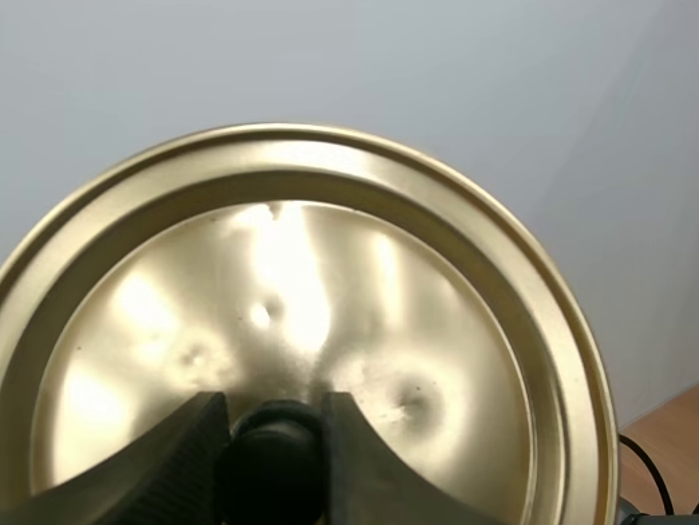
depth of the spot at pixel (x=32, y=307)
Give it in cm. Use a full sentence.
The spot at pixel (x=32, y=307) lies at roughly 13.7 cm from the camera.
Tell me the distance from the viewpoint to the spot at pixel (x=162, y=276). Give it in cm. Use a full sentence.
In this image, the depth of the spot at pixel (x=162, y=276) is roughly 14.9 cm.
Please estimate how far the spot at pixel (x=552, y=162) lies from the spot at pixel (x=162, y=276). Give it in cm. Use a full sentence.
In the real scene, the spot at pixel (x=552, y=162) and the spot at pixel (x=162, y=276) are separated by 50.6 cm, point to point.
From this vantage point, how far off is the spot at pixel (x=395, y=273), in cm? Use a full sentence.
From where the picture was taken, the spot at pixel (x=395, y=273) is about 15.2 cm away.
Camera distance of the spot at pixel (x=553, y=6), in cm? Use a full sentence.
Seen from the camera, the spot at pixel (x=553, y=6) lies at a depth of 51.3 cm.
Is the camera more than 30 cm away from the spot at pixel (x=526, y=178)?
yes
